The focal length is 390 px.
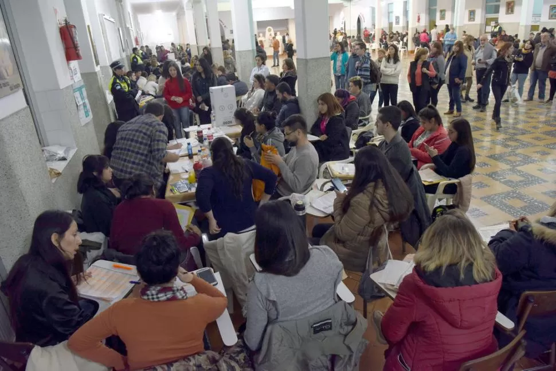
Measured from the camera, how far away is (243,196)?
10.0ft

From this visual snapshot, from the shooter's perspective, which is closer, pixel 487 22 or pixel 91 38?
pixel 91 38

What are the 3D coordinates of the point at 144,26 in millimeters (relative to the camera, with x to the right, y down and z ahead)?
(-10912, -13001, 31688)

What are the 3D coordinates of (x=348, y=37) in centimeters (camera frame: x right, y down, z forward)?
(410, -863, 2258)

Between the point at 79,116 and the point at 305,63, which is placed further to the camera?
the point at 305,63

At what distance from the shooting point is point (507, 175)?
535 centimetres

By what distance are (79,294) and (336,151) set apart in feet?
10.6

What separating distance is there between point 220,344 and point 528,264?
6.75ft

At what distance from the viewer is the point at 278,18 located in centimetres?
2578

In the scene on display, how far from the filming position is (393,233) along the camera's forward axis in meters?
4.09

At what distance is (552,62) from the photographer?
848cm

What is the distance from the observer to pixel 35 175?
2824 mm

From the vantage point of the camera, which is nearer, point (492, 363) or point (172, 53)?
point (492, 363)

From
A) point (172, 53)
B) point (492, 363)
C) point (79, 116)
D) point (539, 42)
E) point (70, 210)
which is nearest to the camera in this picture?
point (492, 363)

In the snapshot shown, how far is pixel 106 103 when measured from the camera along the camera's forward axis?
22.5 feet

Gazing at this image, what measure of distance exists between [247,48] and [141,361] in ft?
32.1

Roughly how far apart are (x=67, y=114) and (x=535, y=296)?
434cm

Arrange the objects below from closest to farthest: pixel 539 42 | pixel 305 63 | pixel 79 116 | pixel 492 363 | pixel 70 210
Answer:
1. pixel 492 363
2. pixel 70 210
3. pixel 79 116
4. pixel 305 63
5. pixel 539 42

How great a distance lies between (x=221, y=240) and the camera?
2562mm

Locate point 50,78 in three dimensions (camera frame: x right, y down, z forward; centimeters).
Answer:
(-234, -109, 397)

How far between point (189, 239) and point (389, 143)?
79.3 inches

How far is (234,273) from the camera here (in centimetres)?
260

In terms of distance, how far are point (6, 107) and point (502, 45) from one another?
8.01 m
